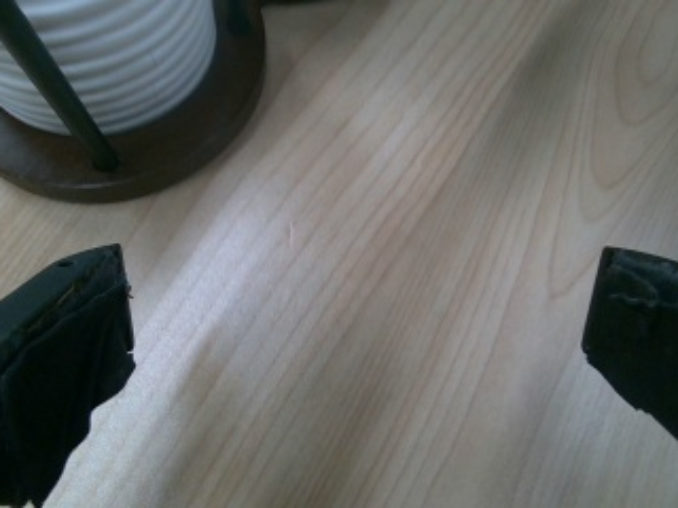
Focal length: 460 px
Q: Work out whether the point at column 575, row 147 or the point at column 378, row 449 is the more distant one.
A: The point at column 575, row 147
Q: How far apart, point to point, are the point at column 49, row 291 and the point at column 75, row 331? A rough figure will do.
A: Roughly 7 millimetres
Q: Find the depth of the point at column 365, row 348. A rough figure will do.
A: Roughly 135 millimetres
Q: Looking at this photo, what's the depth of the point at column 191, row 123? A rough figure will do.
A: Roughly 140 millimetres
